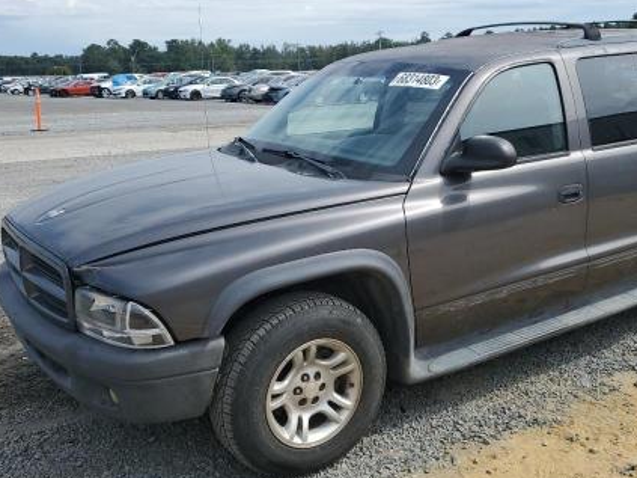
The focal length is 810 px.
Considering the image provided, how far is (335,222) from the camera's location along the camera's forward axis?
3481mm

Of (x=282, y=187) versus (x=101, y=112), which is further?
(x=101, y=112)

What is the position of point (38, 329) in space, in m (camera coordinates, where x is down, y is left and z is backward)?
(0.39, 1.19, -3.55)

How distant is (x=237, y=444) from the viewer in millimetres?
3344

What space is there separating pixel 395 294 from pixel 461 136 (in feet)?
2.84

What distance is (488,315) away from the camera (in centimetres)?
404

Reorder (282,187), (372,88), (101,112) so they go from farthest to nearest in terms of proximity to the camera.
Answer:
1. (101,112)
2. (372,88)
3. (282,187)

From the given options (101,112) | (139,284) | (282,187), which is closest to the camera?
(139,284)

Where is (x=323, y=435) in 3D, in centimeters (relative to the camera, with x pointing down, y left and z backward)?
(86, -2, -354)

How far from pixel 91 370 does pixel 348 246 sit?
3.77 feet

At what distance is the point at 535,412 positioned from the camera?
4037mm

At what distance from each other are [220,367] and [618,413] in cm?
207

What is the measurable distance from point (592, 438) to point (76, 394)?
2349mm

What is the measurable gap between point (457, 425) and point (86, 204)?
81.3 inches

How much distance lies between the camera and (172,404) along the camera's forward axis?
3215mm

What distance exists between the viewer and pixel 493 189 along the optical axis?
3.90 metres

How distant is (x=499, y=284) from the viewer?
3995mm

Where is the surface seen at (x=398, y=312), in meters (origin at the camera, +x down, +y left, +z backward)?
(0.34, -0.36, -3.66)

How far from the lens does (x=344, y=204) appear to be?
11.7 feet

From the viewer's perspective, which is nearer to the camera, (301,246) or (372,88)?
(301,246)

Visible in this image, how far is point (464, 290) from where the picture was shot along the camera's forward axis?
3.87 m

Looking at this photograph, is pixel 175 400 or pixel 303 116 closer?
pixel 175 400

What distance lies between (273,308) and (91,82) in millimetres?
53383
